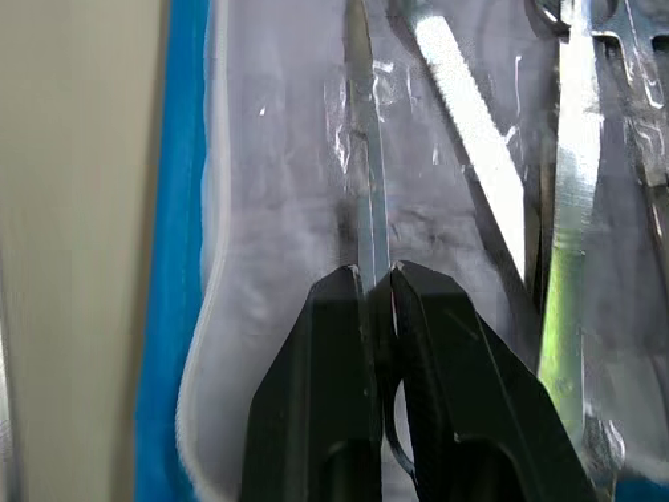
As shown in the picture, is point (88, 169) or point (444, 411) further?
point (88, 169)

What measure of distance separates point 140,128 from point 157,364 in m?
0.057

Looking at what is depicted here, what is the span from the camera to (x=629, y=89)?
0.379 ft

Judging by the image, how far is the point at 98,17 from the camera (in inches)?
5.22

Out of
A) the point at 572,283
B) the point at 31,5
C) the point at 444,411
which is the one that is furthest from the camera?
the point at 31,5

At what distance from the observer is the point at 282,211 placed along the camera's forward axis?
10.9 cm

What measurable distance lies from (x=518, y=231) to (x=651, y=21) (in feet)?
0.207

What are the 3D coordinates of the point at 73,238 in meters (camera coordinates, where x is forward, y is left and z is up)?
(0.119, 0.060, 0.003)

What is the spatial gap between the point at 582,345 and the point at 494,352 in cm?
4.3

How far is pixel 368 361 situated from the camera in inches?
2.68

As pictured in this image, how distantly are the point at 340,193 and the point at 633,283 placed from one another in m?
0.064

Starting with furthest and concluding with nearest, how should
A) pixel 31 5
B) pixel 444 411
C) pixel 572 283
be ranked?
1. pixel 31 5
2. pixel 572 283
3. pixel 444 411

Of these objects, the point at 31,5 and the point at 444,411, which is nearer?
the point at 444,411

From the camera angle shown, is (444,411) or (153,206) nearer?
(444,411)

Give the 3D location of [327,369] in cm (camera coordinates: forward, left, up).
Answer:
(6.7, 0.1, -1.5)

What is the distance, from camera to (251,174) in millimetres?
112

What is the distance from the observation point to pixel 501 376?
0.220 ft

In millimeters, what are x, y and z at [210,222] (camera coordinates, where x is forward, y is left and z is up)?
(111, 26, 6)

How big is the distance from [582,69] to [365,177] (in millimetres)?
57

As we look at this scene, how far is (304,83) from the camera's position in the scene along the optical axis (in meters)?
0.117

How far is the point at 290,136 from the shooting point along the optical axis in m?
0.113

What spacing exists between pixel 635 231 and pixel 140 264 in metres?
0.106

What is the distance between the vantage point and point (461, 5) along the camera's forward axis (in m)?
0.124
